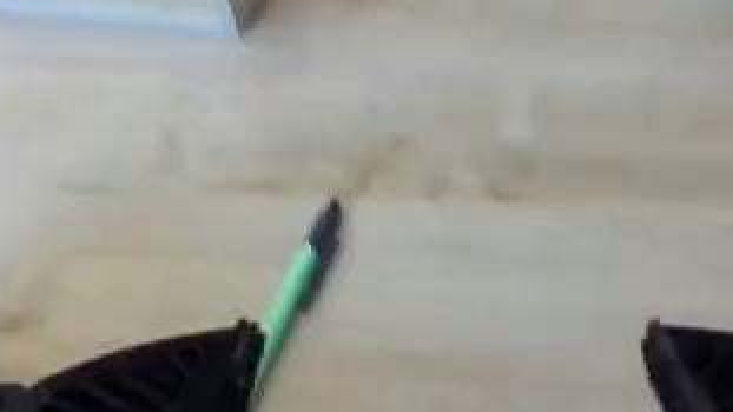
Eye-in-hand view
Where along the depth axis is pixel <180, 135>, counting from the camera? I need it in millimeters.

502mm

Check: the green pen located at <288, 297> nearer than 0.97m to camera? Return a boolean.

true

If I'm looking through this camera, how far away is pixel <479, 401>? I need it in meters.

0.379m

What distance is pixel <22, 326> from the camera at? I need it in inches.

17.2in

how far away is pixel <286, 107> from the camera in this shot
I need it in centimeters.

50.6cm

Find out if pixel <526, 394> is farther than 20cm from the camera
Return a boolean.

true

